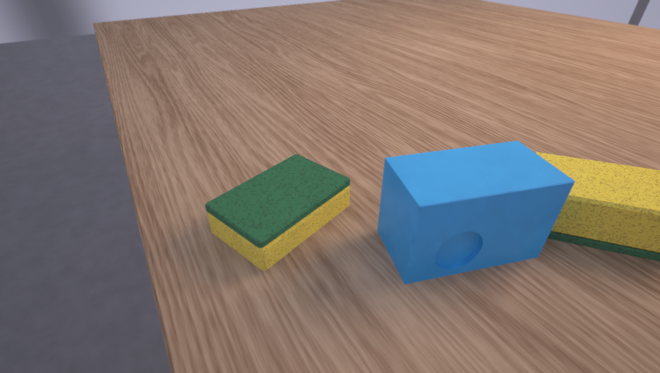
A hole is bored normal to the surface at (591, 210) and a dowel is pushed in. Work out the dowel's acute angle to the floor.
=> 0°
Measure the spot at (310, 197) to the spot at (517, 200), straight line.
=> 122 mm
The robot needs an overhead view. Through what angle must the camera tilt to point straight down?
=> 54°
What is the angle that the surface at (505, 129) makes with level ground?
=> 0°
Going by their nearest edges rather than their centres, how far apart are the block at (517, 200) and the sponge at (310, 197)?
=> 31 mm
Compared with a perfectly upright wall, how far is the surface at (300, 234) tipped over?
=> 0°
